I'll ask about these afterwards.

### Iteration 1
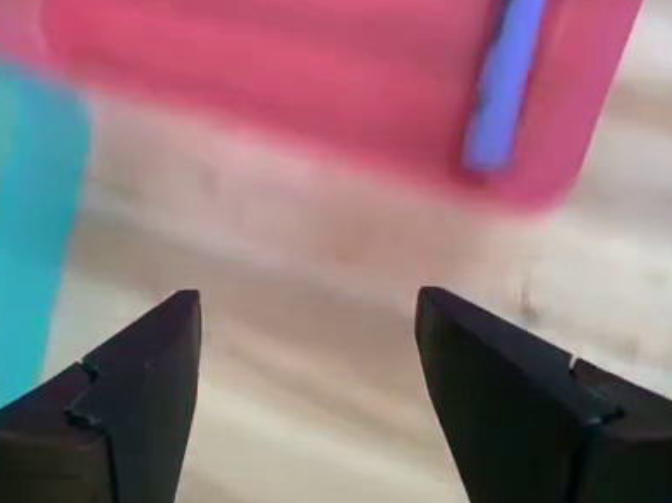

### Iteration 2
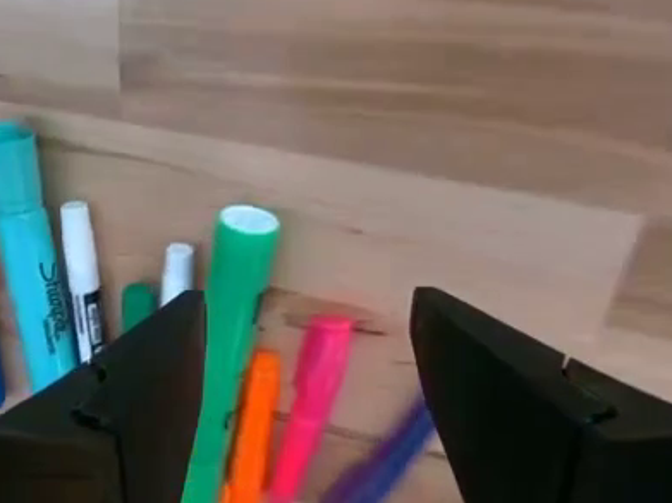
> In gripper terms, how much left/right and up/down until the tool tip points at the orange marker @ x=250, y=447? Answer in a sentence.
For the TCP to aim directly at the orange marker @ x=250, y=447, the required in-plane correction is 0.6 inches left and 3.3 inches down.
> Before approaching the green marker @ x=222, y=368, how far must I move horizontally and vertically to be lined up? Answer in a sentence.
To aim the arm at the green marker @ x=222, y=368, jog it 0.9 inches left and 2.0 inches down.
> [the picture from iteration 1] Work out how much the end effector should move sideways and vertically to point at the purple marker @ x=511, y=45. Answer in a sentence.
Lining up the fingers on the purple marker @ x=511, y=45 means moving them 3.3 inches right and 1.6 inches up.
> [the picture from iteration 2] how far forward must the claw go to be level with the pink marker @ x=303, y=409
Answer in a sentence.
The approach-axis offset between the TCP and the pink marker @ x=303, y=409 is 1.9 inches.
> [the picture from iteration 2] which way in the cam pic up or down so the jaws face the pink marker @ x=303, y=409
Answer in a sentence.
From the wrist cam's viewpoint, getting the tool on the pink marker @ x=303, y=409 means going down.
